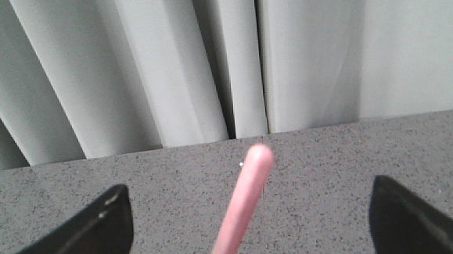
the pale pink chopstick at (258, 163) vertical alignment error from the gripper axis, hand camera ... Up by 0.4 in
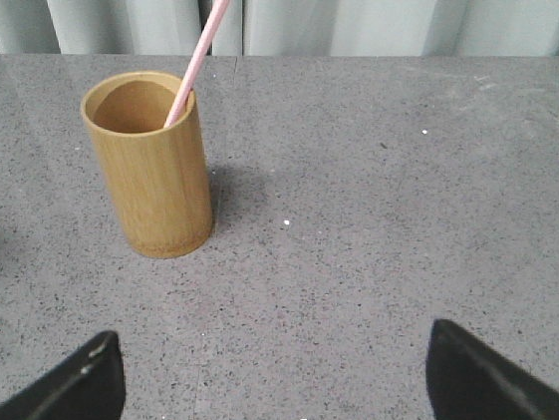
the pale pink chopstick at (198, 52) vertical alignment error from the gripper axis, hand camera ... Up by 2.6 in
